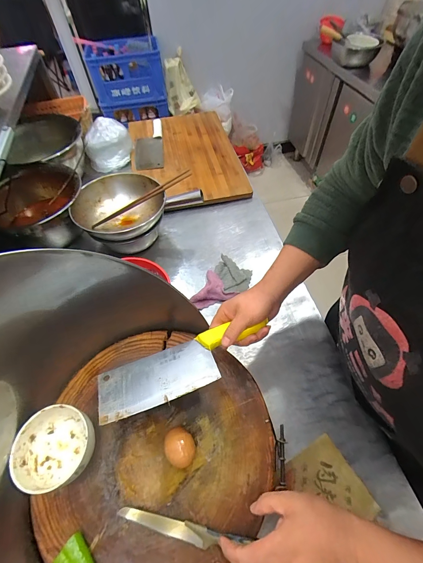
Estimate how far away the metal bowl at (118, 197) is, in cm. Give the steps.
Endpoints: (70, 207), (164, 207)
True size ~ 25.1 cm
Apparent size = 164 - 70 = 94 px
Focal length ~ 270 px
Distance from the camera = focal length * true size / apparent size = 270 * 25.1 / 94 = 72.1 cm
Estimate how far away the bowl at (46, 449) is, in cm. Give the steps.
Endpoints: (51, 405), (51, 491)
True size ~ 13.0 cm
Apparent size = 491 - 405 = 86 px
Distance from the camera = focal length * true size / apparent size = 270 * 13.0 / 86 = 40.8 cm
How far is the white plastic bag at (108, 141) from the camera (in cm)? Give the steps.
Endpoints: (107, 117), (107, 174)
True size ~ 20.1 cm
Apparent size = 174 - 117 = 57 px
Distance from the camera = focal length * true size / apparent size = 270 * 20.1 / 57 = 95.2 cm
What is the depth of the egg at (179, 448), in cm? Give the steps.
Endpoints: (179, 427), (179, 468)
True size ~ 6.2 cm
Apparent size = 468 - 427 = 41 px
Distance from the camera = focal length * true size / apparent size = 270 * 6.2 / 41 = 40.8 cm
